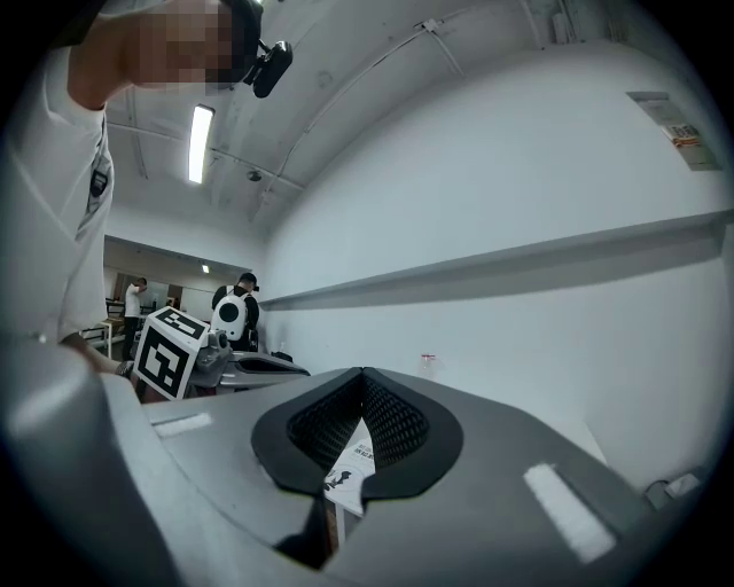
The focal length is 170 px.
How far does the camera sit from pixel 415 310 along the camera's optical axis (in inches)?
35.99

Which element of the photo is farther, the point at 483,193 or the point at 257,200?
the point at 257,200

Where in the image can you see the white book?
[350, 464]

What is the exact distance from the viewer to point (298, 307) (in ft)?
6.23

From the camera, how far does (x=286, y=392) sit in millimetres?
70

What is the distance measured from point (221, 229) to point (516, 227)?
397.2 cm

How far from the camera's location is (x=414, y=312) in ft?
3.01

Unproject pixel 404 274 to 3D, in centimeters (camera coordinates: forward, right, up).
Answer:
(91.2, 20.0, 7.4)

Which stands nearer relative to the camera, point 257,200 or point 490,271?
point 490,271

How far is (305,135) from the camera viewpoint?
4.320 ft

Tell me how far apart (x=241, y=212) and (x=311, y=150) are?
2.28 m

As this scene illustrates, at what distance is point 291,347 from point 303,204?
1.79 metres

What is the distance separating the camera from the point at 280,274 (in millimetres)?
2124

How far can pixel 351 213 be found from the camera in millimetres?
1223

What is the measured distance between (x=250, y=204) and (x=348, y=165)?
7.903 ft

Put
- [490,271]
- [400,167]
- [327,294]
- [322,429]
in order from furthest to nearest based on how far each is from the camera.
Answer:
[327,294] > [400,167] > [490,271] > [322,429]

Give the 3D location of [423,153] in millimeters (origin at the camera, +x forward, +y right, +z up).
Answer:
(838, 335, 799)

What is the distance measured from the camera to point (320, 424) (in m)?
0.07
